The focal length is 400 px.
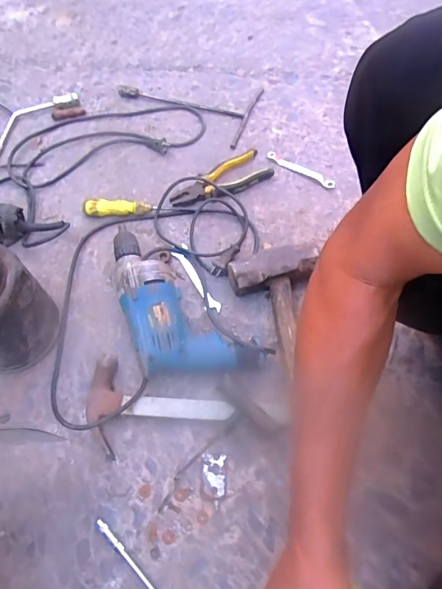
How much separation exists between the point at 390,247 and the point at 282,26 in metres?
0.927

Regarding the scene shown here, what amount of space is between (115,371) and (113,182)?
383mm

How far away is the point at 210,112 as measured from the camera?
2.719ft

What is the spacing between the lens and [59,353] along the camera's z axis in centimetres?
60.8

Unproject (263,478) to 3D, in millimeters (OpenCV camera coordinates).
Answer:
(56, 244, 531)

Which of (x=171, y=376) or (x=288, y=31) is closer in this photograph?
(x=171, y=376)

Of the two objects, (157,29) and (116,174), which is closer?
(116,174)

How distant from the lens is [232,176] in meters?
0.757

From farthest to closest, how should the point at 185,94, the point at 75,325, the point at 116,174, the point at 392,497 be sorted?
the point at 185,94
the point at 116,174
the point at 75,325
the point at 392,497

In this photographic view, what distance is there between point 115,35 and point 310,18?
1.568 ft

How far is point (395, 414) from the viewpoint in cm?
56.0

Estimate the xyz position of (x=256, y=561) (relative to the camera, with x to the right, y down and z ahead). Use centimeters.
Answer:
(4.3, 32.6, 48.8)

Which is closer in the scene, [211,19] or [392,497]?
[392,497]

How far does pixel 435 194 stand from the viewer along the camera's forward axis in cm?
24.0

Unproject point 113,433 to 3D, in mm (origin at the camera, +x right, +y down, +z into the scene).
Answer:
(-149, 193, 555)

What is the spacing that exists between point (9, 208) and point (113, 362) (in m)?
0.323

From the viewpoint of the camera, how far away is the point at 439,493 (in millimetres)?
516

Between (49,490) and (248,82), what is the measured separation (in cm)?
85.5

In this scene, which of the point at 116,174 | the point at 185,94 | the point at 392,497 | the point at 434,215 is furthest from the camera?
the point at 185,94

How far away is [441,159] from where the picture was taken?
236mm

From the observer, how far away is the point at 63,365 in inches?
23.67

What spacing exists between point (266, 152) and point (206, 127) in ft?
0.451

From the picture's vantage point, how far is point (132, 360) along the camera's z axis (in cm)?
59.5
